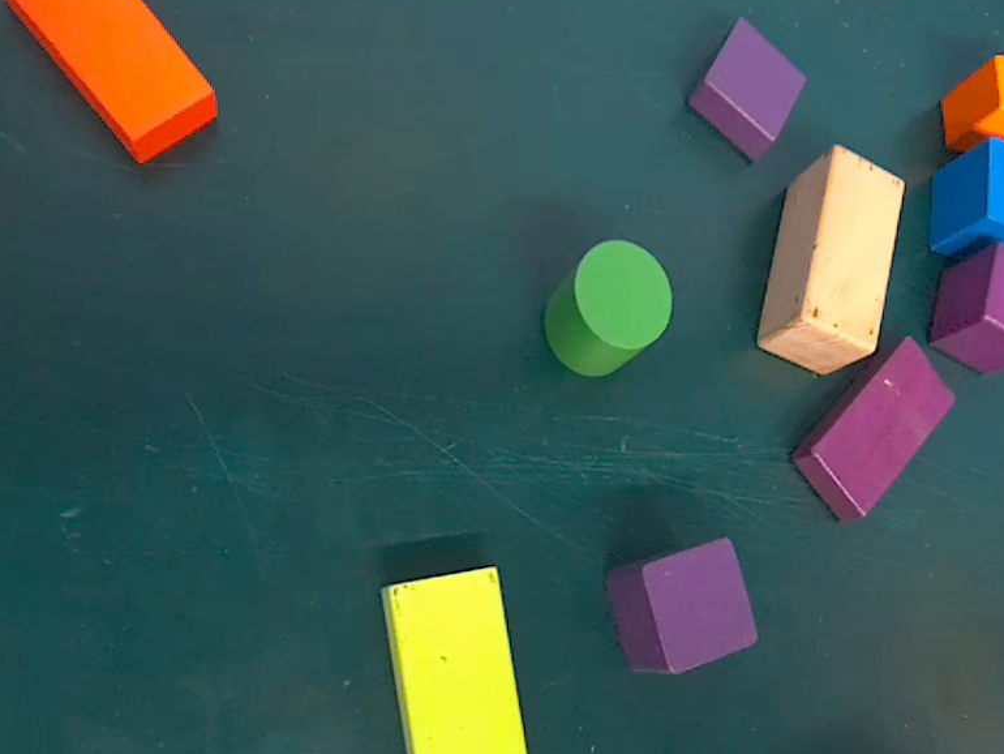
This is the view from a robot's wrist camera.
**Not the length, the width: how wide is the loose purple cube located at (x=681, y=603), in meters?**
0.038

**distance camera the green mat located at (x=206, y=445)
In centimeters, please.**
22.8

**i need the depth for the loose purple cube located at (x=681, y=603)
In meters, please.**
0.241

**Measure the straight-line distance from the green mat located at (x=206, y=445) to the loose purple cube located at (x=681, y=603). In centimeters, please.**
13.1

